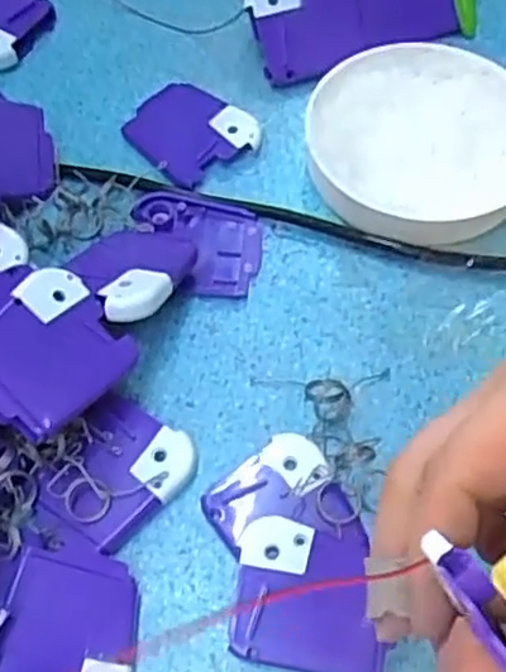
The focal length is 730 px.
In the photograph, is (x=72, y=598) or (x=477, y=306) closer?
(x=72, y=598)

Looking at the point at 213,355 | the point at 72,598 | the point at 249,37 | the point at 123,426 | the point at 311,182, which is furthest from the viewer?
the point at 249,37

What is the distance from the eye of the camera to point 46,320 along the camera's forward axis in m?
0.274

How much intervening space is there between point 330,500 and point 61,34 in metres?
0.300

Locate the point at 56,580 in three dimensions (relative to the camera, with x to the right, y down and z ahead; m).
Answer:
(-0.072, 0.090, 0.261)

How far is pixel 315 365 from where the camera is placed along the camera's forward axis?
32.2 cm

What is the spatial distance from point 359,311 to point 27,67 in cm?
22.8

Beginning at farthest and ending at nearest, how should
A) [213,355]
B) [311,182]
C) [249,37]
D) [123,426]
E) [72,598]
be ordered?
[249,37] → [311,182] → [213,355] → [123,426] → [72,598]

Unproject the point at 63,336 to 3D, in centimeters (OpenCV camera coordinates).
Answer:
(-7.2, 0.0, 27.5)

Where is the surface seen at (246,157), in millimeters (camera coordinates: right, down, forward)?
(-4, -88, 372)

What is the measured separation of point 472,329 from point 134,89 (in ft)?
0.703

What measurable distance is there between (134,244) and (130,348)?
70mm

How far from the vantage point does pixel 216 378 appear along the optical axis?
0.320 m

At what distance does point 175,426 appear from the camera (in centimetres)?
31.1

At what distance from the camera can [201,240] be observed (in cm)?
35.0

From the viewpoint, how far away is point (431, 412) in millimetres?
312

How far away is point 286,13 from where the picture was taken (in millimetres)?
381

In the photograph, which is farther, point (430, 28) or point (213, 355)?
point (430, 28)

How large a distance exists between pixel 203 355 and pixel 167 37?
7.66 inches

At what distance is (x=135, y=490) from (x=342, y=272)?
13.7cm

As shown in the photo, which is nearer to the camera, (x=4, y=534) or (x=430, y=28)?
(x=4, y=534)

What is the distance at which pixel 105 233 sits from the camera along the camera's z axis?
1.132 feet

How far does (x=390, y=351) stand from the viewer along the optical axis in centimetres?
32.2
